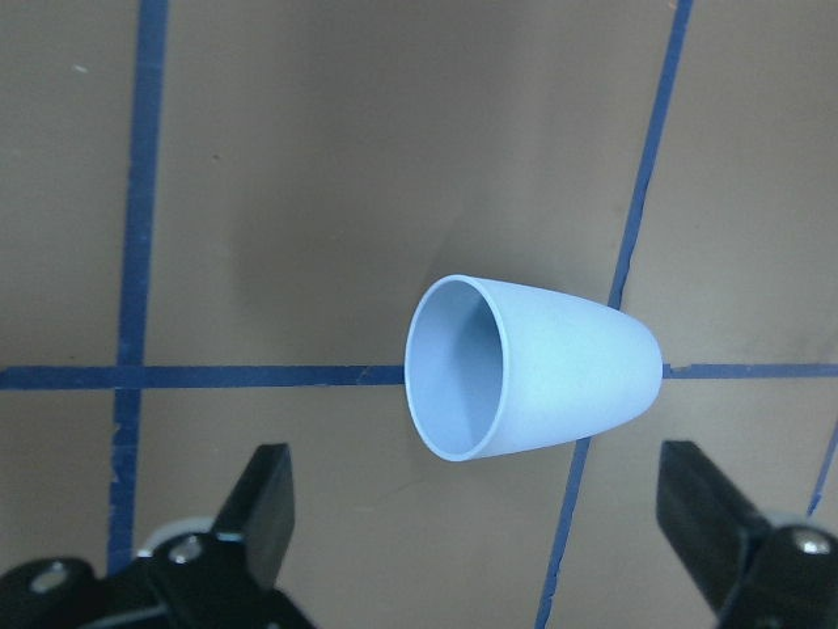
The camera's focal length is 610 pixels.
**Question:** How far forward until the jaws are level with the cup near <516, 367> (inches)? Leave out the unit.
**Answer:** 2.7

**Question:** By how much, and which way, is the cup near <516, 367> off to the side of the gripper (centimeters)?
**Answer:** right: 1.9

